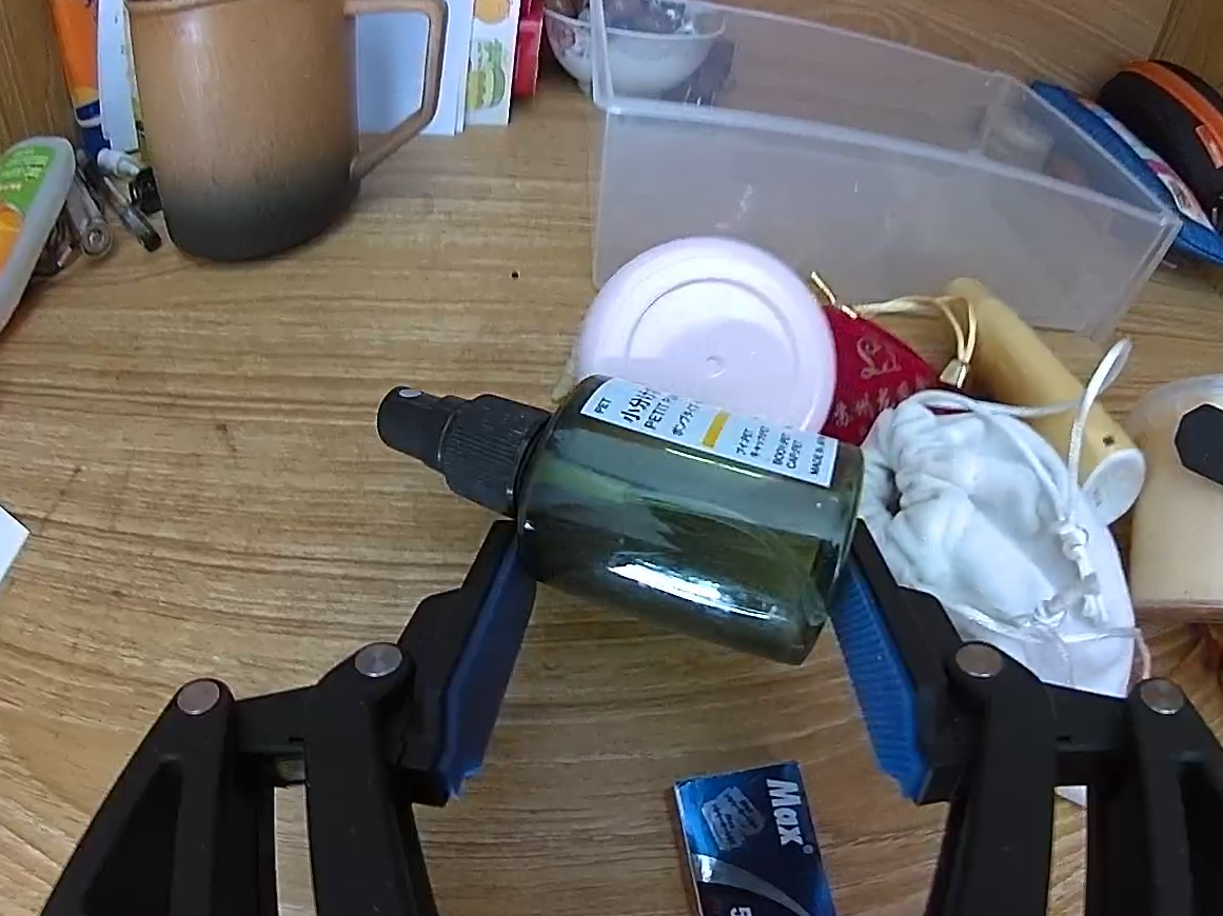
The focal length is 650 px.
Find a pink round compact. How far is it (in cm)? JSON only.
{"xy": [708, 320], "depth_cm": 14.8}
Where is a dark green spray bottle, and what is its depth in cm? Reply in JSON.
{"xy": [702, 519], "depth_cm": 9.7}
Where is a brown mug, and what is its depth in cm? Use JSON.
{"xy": [239, 25], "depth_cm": 14.0}
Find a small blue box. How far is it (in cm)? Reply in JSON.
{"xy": [748, 833], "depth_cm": 10.3}
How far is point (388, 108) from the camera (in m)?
0.28
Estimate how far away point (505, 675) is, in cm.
8.8
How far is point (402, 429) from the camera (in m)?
0.12
